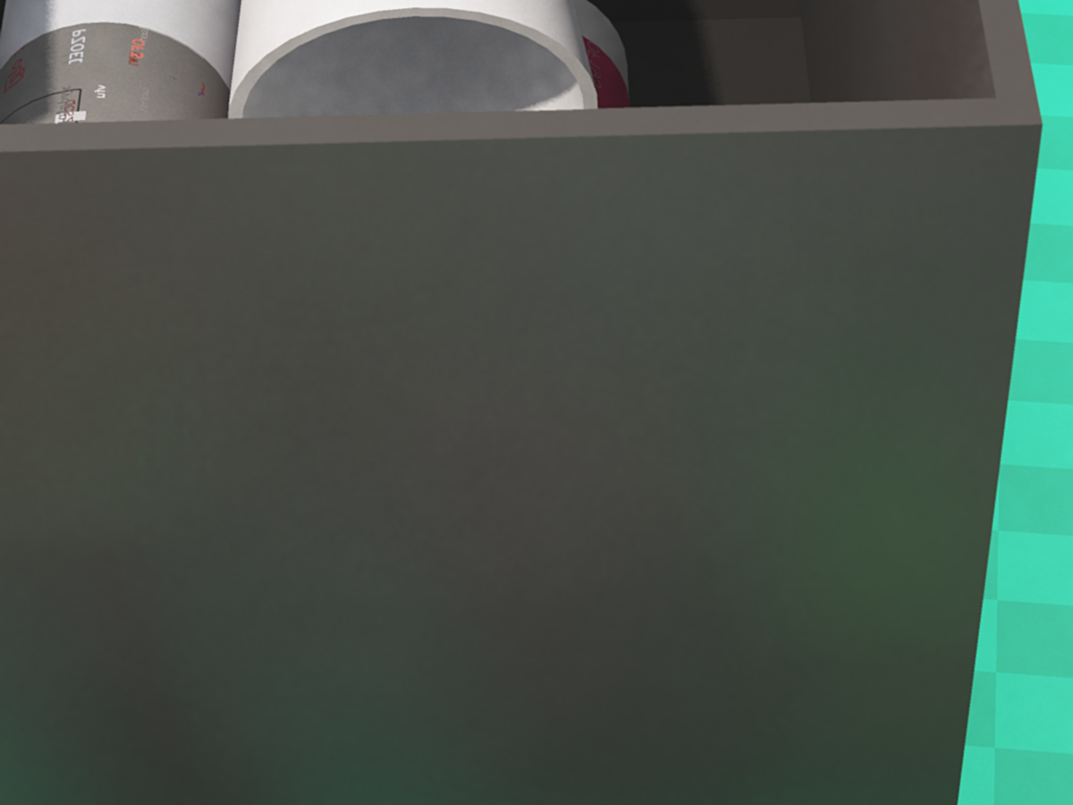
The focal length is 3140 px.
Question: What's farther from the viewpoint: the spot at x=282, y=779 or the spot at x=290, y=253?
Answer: The spot at x=282, y=779

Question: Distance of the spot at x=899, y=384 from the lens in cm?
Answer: 51.7 centimeters

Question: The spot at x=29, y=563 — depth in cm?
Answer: 54.6 centimeters

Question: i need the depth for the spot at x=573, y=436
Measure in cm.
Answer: 52.5 centimeters

